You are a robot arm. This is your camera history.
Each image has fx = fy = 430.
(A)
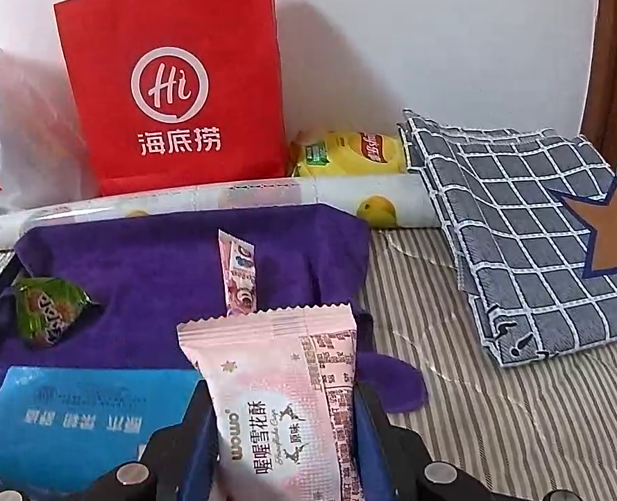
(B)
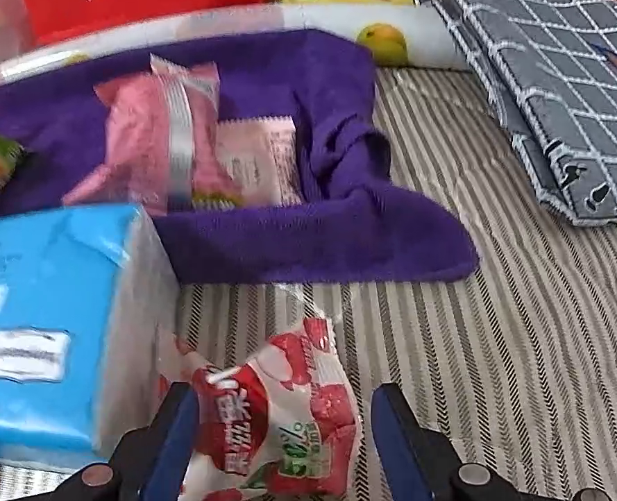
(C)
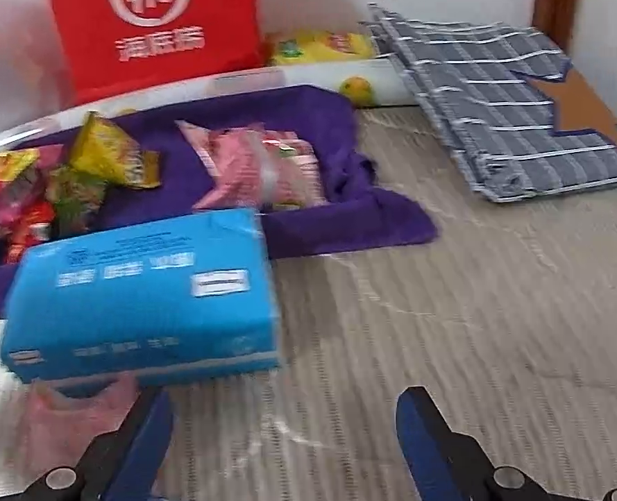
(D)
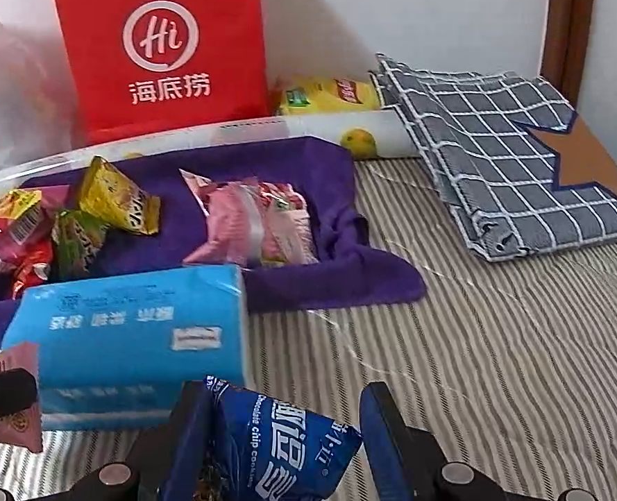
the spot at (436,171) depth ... 40.9 centimeters.
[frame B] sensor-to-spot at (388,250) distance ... 17.7 centimeters.
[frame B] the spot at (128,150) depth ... 14.8 centimeters.
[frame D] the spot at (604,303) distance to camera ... 31.1 centimeters.
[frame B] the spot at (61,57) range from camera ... 28.8 centimeters.
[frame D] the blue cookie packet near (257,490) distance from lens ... 10.0 centimeters.
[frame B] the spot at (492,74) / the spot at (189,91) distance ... 20.5 centimeters.
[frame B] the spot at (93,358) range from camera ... 9.7 centimeters.
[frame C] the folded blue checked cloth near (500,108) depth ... 40.6 centimeters.
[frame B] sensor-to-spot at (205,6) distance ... 32.4 centimeters.
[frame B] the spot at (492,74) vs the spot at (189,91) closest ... The spot at (189,91).
